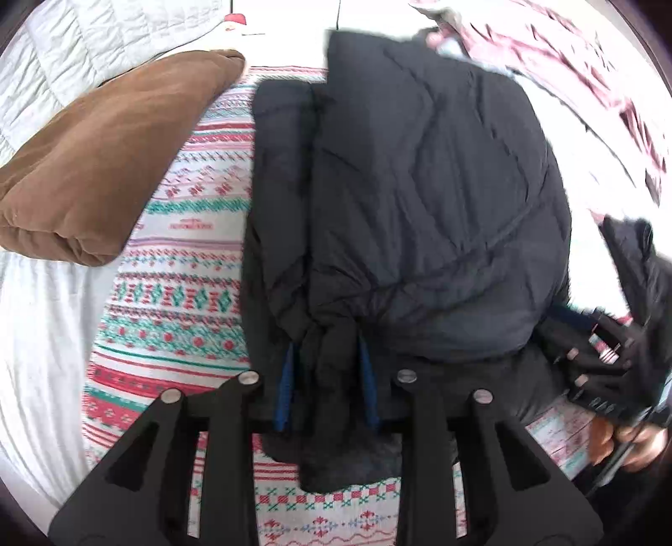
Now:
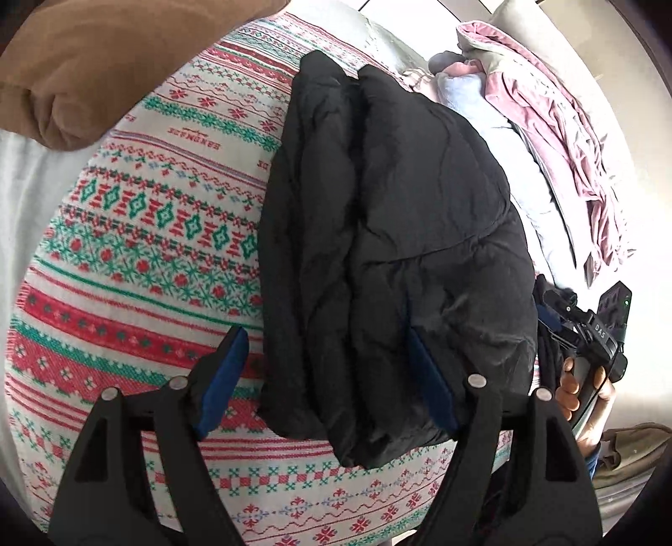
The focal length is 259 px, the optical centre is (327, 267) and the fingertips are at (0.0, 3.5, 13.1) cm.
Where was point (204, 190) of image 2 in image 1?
[203, 267]
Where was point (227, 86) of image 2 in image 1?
[211, 167]
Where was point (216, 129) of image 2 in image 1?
[207, 211]
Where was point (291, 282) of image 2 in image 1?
[272, 328]
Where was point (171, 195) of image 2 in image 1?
[178, 279]
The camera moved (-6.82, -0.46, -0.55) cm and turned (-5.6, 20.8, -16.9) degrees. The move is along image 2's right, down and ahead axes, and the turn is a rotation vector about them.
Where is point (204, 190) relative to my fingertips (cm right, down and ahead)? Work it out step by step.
In image 1: (203, 267)
Lens distortion: significant, but it mostly cancels in the depth
With the camera's turn undone = (203, 267) rotated by (5.6, -20.8, 16.9) degrees = (66, 173)
Disparity in x = 66 - 204 = -138 px
Pixels from centre = 66 - 327 = -261 px
Depth = (focal length · move right - pixels from centre · move ahead) / disparity = (259 · (-6.82) - (-261) · (-0.55)) / (-138) = (-1766.38 - 143.55) / (-138) = -1909.93 / (-138) = 13.8 cm
Right of the camera ≈ -7.4 cm
Down from the camera ≈ -4.7 cm
From the fingertips = (right, down, depth) - fingertips = (-7.4, -4.7, 13.8) - (0.0, 3.5, 13.1) = (-7.4, -8.2, 0.7) cm
Between the fingers? no
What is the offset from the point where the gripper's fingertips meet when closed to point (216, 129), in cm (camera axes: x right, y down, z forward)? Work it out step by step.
In image 1: (207, 211)
Lens distortion: significant, but it mostly cancels in the depth
With the camera's turn undone = (207, 211) rotated by (5.6, -20.8, 16.9) degrees = (92, 103)
Disparity in x = 92 - 216 = -124 px
Pixels from centre = 92 - 327 = -235 px
Depth = (focal length · move right - pixels from centre · move ahead) / disparity = (259 · (-6.82) - (-235) · (-0.55)) / (-124) = (-1766.38 - 129.25) / (-124) = -1895.63 / (-124) = 15.3 cm
Right of the camera ≈ -7.9 cm
Down from the camera ≈ -9.8 cm
From the fingertips = (right, down, depth) - fingertips = (-7.9, -9.8, 15.3) - (0.0, 3.5, 13.1) = (-7.9, -13.3, 2.2) cm
Between the fingers? no
